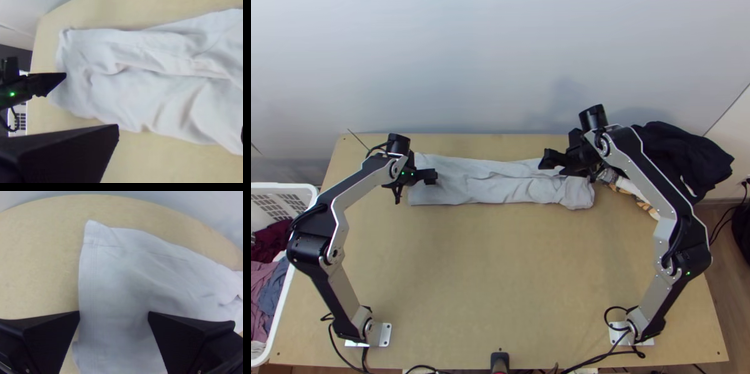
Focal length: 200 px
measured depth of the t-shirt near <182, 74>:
25.0 centimeters
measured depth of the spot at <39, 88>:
41.8 centimeters
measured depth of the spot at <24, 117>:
110.3 centimeters
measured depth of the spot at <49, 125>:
57.1 centimeters
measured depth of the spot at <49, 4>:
62.2 centimeters
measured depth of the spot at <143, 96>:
28.7 centimeters
